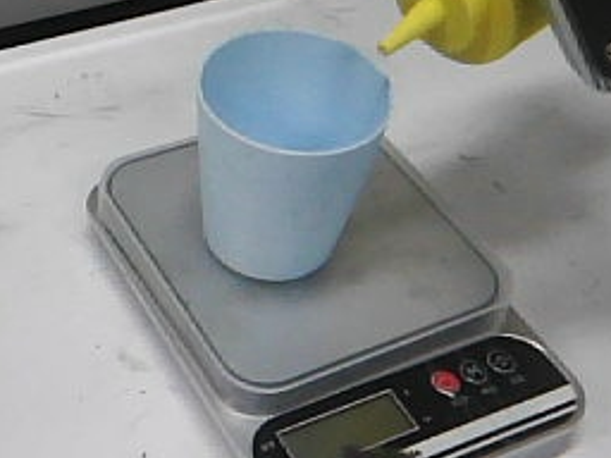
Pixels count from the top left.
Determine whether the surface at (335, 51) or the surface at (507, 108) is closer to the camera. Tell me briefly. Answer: Closer: the surface at (335, 51)
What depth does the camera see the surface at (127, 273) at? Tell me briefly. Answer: 50.5 cm.
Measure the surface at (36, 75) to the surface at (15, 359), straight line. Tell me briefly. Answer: Around 19.9 cm.
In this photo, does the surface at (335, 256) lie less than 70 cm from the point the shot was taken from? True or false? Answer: true
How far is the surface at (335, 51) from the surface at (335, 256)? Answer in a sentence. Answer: I get 9.0 cm.
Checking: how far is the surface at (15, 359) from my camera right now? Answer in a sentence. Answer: Its depth is about 48.6 cm.
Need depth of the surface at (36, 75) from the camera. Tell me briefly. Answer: 62.7 cm or so.
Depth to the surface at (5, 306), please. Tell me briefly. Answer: Depth: 50.6 cm.
